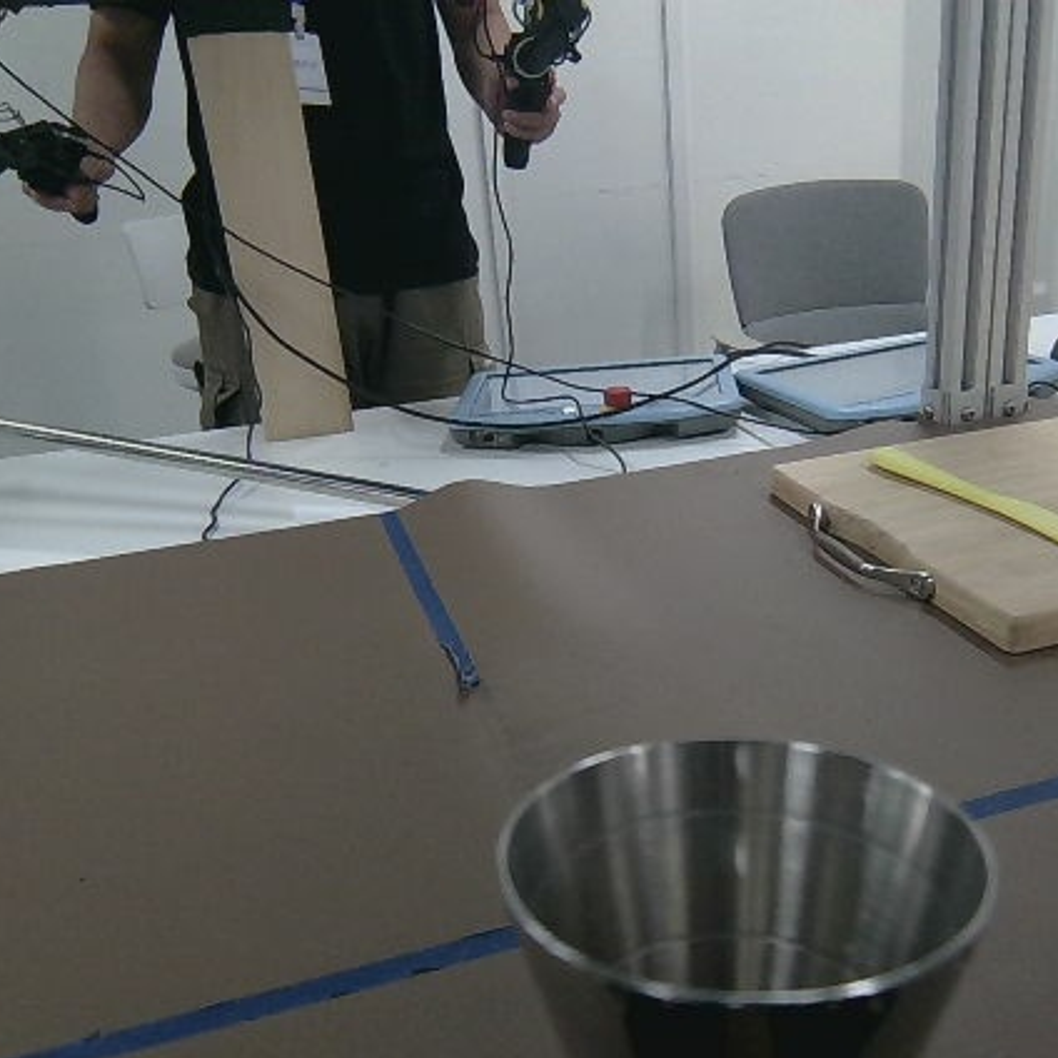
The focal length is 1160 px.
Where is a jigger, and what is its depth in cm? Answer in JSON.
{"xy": [752, 917], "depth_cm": 22.1}
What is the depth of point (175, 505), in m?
1.056
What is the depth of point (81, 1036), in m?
0.314
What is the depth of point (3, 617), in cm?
57.9
